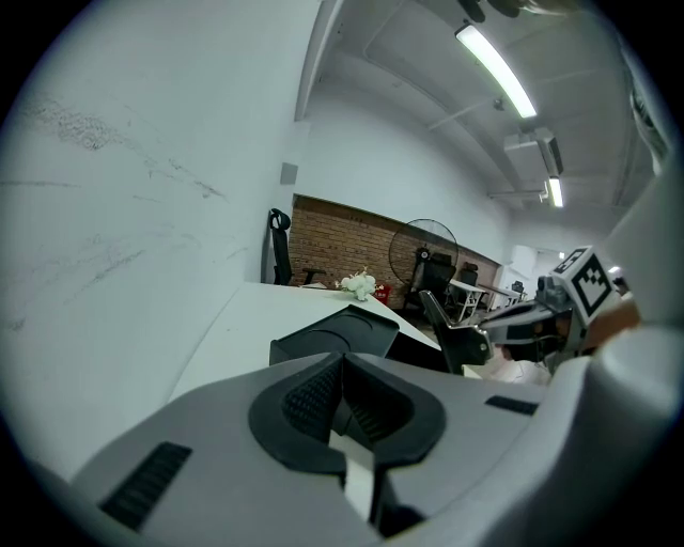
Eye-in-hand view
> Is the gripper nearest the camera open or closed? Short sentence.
The gripper's fingertips look closed together.
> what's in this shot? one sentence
A fisheye wrist view of a gripper over a white table by a scuffed white wall, with black trays, white flowers, another gripper with a fiducial marker, and office chairs and a brick wall behind.
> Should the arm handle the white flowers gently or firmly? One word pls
Gently
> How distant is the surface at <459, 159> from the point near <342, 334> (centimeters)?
~368 cm
